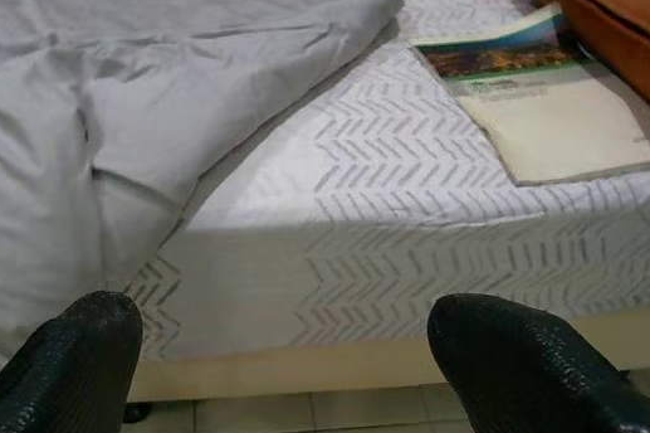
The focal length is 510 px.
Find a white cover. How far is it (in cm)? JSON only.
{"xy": [371, 205], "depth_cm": 47.2}
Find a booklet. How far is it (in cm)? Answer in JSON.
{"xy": [561, 117], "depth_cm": 53.5}
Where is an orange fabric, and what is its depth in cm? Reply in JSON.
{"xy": [614, 13], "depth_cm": 54.0}
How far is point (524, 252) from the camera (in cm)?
50.3
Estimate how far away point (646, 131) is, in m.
0.516
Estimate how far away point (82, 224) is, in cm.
41.1
